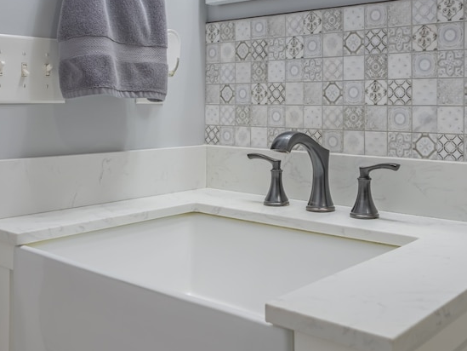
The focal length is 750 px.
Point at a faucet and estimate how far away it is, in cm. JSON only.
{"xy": [316, 165], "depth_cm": 143.1}
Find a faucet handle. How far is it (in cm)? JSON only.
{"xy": [366, 192], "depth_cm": 136.9}
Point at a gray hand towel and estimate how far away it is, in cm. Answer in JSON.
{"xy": [113, 14], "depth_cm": 141.7}
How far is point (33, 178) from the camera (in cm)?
137.4
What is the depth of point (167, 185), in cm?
161.8
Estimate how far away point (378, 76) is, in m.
1.444
